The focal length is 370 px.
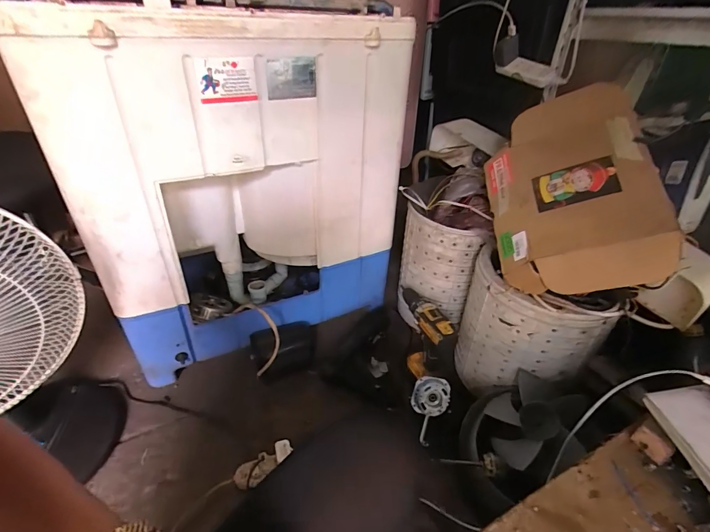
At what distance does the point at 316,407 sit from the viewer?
0.878m

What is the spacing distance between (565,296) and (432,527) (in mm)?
470

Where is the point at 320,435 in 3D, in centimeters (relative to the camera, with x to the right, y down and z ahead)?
(-7.7, 38.4, 83.2)

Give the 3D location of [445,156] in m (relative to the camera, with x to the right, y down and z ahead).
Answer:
(0.250, -0.301, 1.010)

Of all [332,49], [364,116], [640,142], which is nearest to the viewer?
[640,142]

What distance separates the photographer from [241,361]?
3.208 feet

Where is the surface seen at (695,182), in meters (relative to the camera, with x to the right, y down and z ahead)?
(0.571, -0.141, 0.616)

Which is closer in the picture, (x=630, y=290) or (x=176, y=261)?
(x=630, y=290)

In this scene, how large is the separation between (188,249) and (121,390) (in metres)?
0.389

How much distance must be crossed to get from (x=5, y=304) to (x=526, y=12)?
3.539 ft

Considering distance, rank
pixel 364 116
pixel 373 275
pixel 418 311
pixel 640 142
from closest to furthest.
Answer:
1. pixel 640 142
2. pixel 364 116
3. pixel 418 311
4. pixel 373 275

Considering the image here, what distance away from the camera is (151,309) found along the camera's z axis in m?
0.786

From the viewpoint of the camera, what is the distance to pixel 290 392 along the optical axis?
2.954ft

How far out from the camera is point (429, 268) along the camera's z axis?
935 mm

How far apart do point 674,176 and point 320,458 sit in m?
0.854

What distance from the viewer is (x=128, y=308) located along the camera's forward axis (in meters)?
0.758

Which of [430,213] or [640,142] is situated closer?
[640,142]

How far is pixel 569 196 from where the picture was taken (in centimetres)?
63.3

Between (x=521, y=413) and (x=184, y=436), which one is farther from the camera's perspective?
(x=184, y=436)

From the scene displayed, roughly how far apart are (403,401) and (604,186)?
23.88 inches

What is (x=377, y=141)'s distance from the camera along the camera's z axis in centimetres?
84.6

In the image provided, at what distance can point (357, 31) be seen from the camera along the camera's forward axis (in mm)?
687

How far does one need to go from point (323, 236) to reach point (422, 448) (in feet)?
1.754
